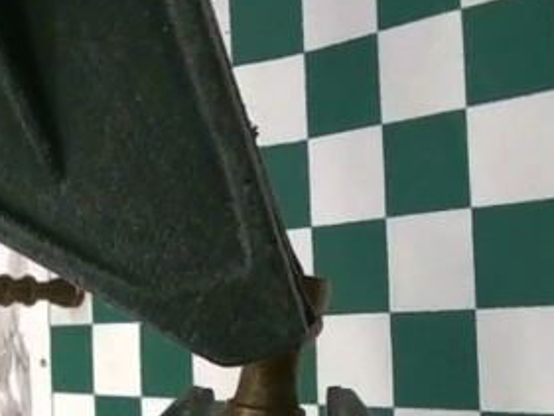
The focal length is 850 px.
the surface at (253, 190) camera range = 10cm
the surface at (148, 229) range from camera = 11cm
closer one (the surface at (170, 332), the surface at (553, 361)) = the surface at (170, 332)
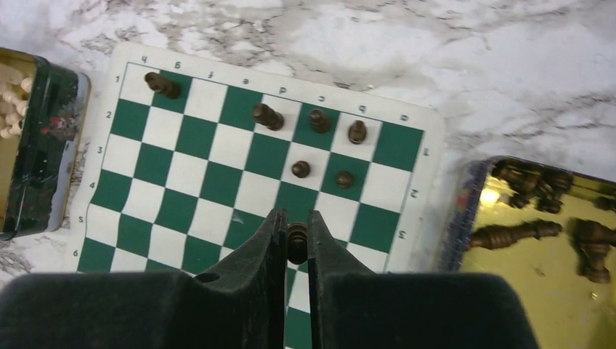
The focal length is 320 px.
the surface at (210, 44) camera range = 30cm
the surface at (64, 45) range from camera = 33cm
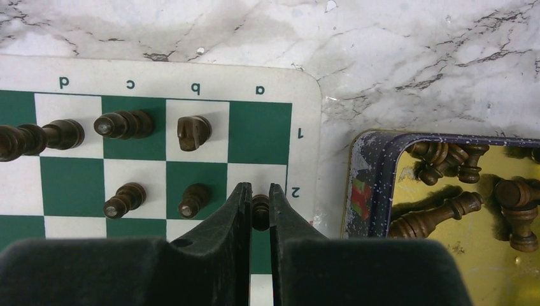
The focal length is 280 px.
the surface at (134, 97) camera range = 16cm
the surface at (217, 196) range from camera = 17cm
